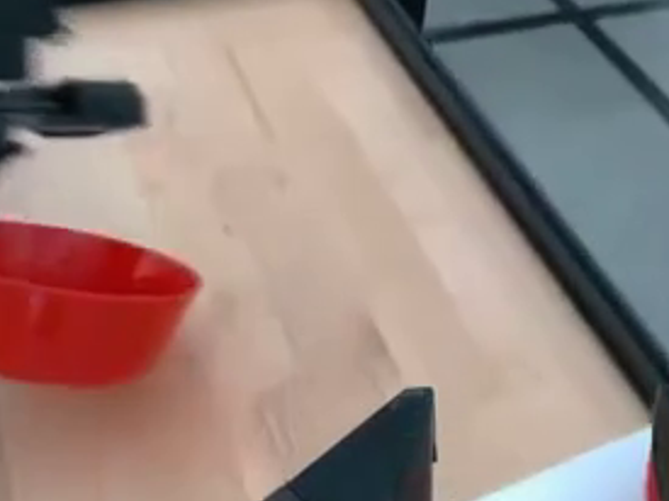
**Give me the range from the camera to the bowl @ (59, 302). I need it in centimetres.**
32.7cm

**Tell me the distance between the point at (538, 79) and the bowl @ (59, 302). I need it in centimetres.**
191.0cm

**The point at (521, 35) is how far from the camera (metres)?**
2.192m

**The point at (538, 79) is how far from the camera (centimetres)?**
205.6cm

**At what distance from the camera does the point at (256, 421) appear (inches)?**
15.5in

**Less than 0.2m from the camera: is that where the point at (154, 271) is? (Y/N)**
N

